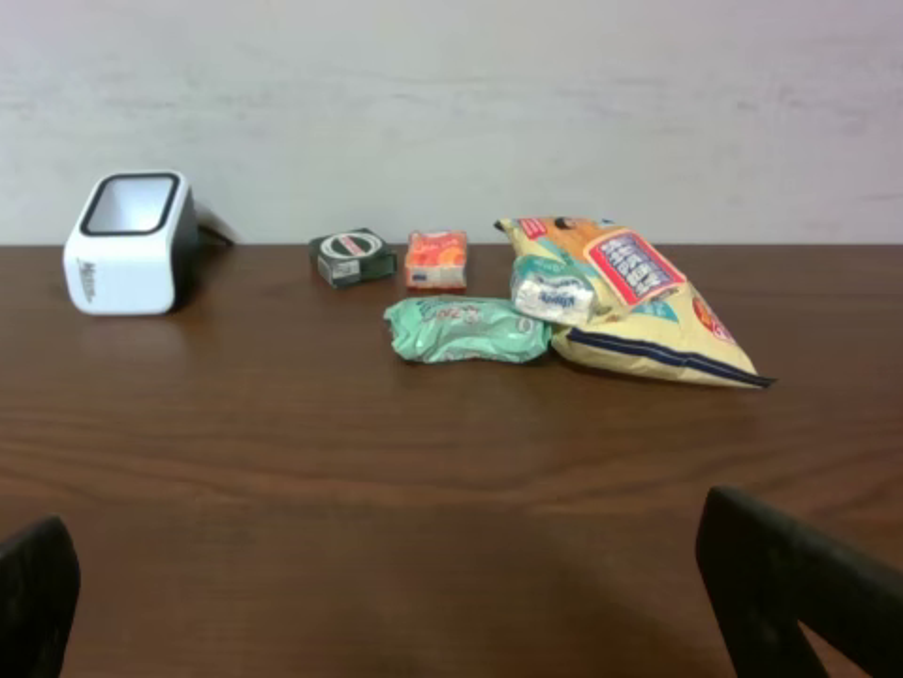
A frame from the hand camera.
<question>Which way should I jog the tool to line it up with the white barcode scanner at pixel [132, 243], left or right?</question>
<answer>left</answer>
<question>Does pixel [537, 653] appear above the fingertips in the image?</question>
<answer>no</answer>
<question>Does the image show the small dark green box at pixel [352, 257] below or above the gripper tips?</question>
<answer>above</answer>
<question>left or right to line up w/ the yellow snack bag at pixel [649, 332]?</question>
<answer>right</answer>
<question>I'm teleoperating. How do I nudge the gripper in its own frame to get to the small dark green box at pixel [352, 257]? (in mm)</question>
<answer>18 millimetres left, 83 millimetres down, 429 millimetres forward</answer>
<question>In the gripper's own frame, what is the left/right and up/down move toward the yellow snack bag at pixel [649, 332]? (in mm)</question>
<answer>170 millimetres right, 82 millimetres down</answer>
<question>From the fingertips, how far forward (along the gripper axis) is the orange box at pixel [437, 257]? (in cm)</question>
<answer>approx. 41.3 centimetres</answer>
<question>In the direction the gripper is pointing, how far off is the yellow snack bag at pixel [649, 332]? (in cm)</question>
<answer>approx. 27.1 centimetres</answer>
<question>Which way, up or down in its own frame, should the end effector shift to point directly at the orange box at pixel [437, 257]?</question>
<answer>down</answer>
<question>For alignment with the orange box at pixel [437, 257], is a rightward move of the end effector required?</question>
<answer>yes</answer>
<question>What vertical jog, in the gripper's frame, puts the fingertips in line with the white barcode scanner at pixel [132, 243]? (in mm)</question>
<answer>60 millimetres down</answer>
